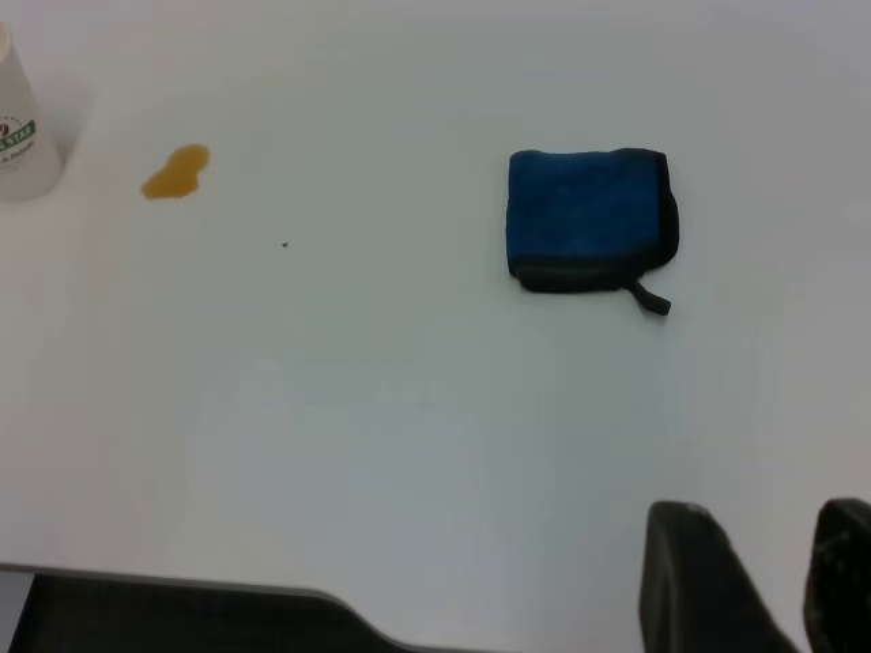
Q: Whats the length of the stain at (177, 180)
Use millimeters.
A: I'd say 57 millimeters.
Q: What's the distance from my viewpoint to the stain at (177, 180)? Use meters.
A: That's 0.634 meters.
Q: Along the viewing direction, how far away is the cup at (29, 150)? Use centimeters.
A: Somewhere near 60.1 centimeters.
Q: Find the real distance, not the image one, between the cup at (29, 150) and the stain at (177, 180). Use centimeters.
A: They're about 10.3 centimeters apart.
